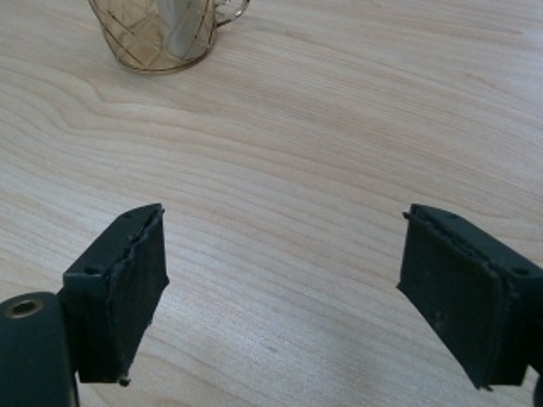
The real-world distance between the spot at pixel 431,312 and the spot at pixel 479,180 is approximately 0.117 meters.
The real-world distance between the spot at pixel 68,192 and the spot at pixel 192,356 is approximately 0.103 meters.
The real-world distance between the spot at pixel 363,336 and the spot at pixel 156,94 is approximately 0.173 meters.
